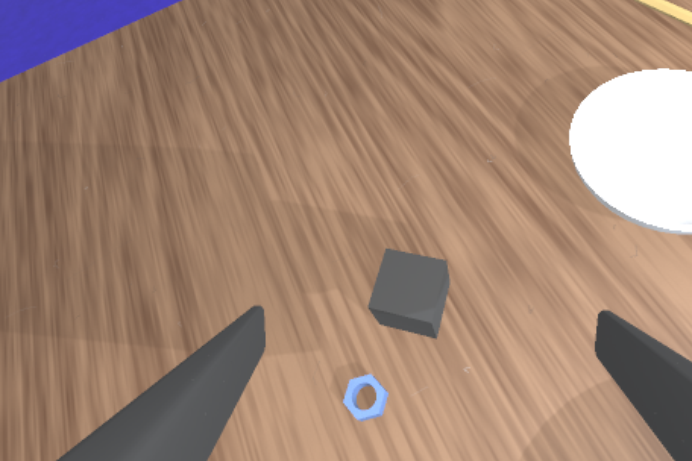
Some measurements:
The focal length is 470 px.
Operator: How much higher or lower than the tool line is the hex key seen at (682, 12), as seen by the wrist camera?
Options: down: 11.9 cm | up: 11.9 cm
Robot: up: 11.9 cm
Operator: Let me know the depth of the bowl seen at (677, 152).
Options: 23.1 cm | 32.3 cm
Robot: 23.1 cm
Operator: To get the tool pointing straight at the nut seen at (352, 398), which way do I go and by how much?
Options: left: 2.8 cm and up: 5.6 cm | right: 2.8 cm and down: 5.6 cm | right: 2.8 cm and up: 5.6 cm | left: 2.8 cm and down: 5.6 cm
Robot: left: 2.8 cm and down: 5.6 cm
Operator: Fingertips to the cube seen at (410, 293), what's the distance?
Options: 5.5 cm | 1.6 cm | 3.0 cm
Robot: 5.5 cm
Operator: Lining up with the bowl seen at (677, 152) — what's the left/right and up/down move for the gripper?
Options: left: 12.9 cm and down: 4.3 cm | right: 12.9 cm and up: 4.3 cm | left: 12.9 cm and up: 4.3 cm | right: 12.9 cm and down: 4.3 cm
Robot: right: 12.9 cm and up: 4.3 cm
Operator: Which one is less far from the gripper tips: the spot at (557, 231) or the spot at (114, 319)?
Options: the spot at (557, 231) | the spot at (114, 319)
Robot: the spot at (557, 231)
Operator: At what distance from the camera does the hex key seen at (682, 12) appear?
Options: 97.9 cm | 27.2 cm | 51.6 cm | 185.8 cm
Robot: 27.2 cm
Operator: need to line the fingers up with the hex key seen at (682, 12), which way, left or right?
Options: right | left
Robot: right
